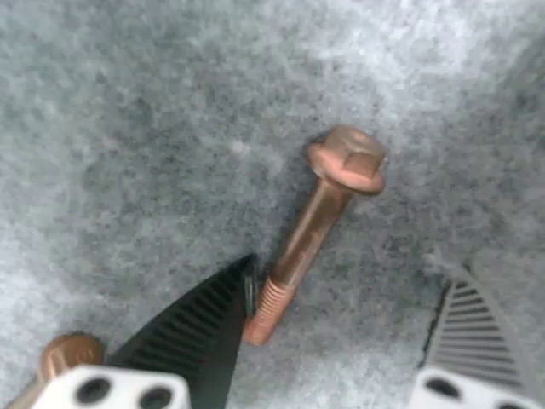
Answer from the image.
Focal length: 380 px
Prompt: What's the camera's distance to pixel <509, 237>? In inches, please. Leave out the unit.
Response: 4.5

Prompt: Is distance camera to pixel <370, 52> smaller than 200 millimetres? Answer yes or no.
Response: Yes

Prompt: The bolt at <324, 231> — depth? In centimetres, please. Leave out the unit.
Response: 10.7

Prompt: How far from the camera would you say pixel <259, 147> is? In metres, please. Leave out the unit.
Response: 0.106

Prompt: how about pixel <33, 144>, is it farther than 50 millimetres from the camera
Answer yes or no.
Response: Yes

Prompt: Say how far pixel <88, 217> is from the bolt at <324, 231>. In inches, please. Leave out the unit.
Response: 2.8

